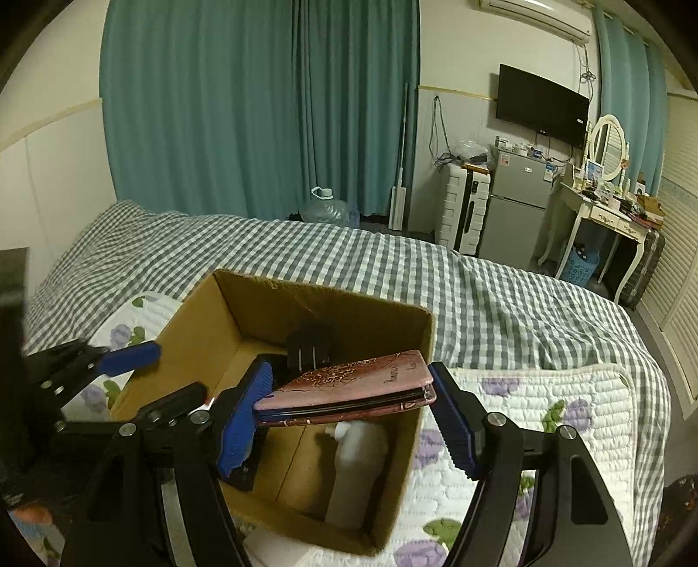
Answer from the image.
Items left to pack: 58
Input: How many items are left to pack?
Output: 58 items
Input: Would you say the open cardboard box @ 405,470 or the spot @ 358,467 is farther from the camera?
Output: The spot @ 358,467
Input: What is the Euclidean distance between the patterned case @ 349,385 and the spot @ 358,467?
Output: 13.8 centimetres
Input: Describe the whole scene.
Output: A gripper with blue pads holds a pink patterned case above an open cardboard box on a bed with checked and floral covers. The box has a white bottle-like item and some dark objects inside. Behind the bed are curtains, a suitcase, a small fridge, a television and a dressing table with a mirror.
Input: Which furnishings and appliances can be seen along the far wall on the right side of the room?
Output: Wall-mounted TV, air conditioner, small fridge, dressing table with mirror, suitcase
Input: how far away is the patterned case @ 349,385 from the camera in this shot
Output: 9.7 centimetres
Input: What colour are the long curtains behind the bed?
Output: The curtains are teal green.
